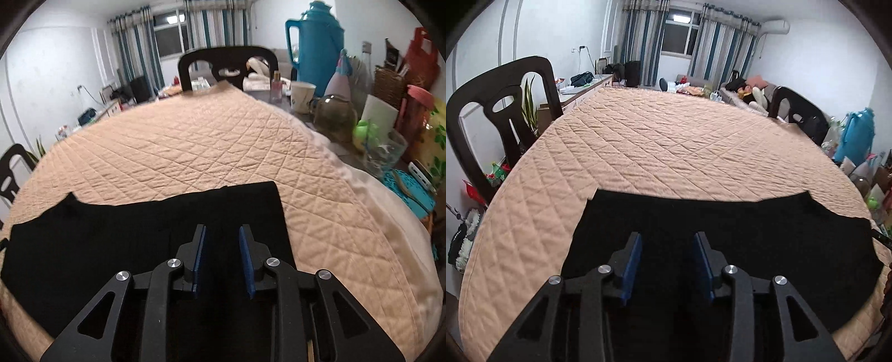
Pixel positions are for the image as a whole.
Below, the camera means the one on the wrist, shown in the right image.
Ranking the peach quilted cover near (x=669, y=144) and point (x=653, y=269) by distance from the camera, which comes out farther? the peach quilted cover near (x=669, y=144)
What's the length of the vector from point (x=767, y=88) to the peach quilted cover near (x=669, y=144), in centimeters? 332.7 centimeters
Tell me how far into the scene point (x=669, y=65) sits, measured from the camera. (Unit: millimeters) 3212 millimeters
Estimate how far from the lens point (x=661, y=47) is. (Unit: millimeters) 2903 millimeters
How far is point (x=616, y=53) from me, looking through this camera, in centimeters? 291.2 centimeters
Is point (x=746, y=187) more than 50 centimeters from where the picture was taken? nope
